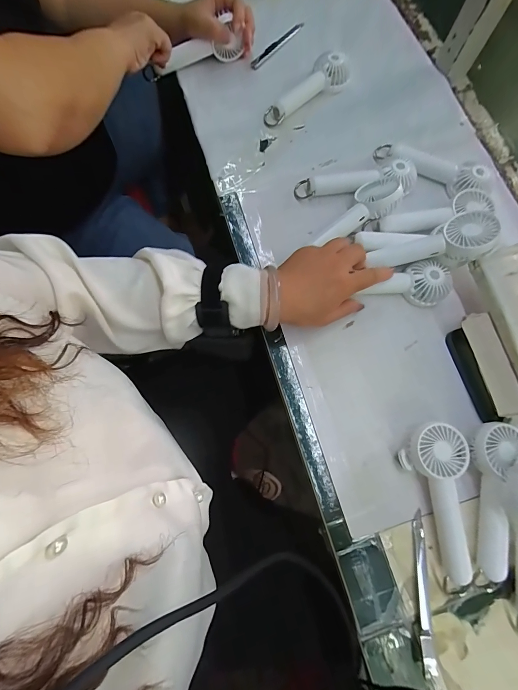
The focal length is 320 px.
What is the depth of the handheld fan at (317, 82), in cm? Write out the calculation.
Opposite edges: (344, 54), (270, 127)
True span parallel to the image plane ≈ 15.7 cm
Span in the image = √((344 - 270)² + (127 - 54)²) = 104 px
Depth = focal length × true span / span in the image = 320 × 15.7 / 104 = 48.3 cm
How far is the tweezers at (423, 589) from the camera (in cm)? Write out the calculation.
Opposite edges: (416, 514), (434, 689)
True span parallel to the image plane ≈ 17.6 cm
Span in the image = √((434 - 416)² + (689 - 514)²) = 176 px
Depth = focal length × true span / span in the image = 320 × 17.6 / 176 = 32.0 cm
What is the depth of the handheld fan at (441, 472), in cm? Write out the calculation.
Opposite edges: (415, 429), (472, 580)
True span parallel to the image plane ≈ 16.7 cm
Span in the image = √((472 - 415)² + (580 - 429)²) = 161 px
Depth = focal length × true span / span in the image = 320 × 16.7 / 161 = 33.2 cm
